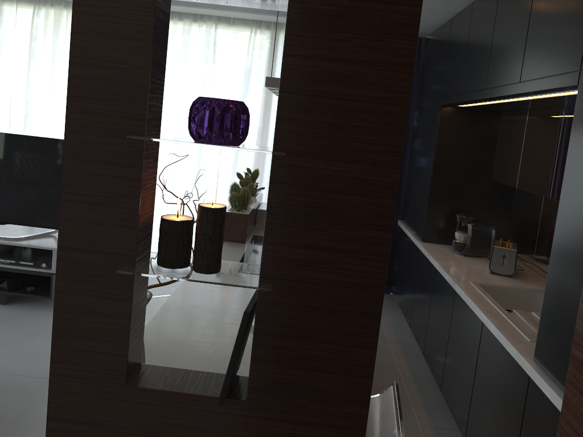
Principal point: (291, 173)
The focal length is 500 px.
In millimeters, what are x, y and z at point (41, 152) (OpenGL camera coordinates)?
(-1900, 163, -3828)

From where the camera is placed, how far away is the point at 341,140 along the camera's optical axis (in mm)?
1062

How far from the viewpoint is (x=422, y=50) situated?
4.89 m

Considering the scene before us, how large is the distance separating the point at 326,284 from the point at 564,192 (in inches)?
50.9

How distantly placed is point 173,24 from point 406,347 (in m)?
3.68

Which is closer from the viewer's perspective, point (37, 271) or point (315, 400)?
point (315, 400)

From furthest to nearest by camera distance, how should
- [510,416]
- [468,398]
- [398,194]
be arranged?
[398,194], [468,398], [510,416]

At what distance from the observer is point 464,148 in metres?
3.98

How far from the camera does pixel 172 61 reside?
5.03 metres

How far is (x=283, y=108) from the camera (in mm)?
1060

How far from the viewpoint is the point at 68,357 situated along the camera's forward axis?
113 centimetres

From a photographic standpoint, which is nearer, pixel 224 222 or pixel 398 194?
pixel 224 222

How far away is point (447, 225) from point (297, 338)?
3190 mm

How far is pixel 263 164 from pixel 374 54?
411 cm

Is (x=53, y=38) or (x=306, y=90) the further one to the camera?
(x=53, y=38)

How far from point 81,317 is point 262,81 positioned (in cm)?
414

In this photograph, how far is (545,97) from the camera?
249cm

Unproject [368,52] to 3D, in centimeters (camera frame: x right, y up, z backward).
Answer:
(16, 25, -104)

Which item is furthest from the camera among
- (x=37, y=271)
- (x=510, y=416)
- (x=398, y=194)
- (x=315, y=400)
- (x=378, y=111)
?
(x=398, y=194)

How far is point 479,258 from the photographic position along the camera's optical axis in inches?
146

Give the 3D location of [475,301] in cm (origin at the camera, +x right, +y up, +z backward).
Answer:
(99, -69, -270)

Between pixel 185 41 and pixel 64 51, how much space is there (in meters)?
1.26

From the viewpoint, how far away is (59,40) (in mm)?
5090
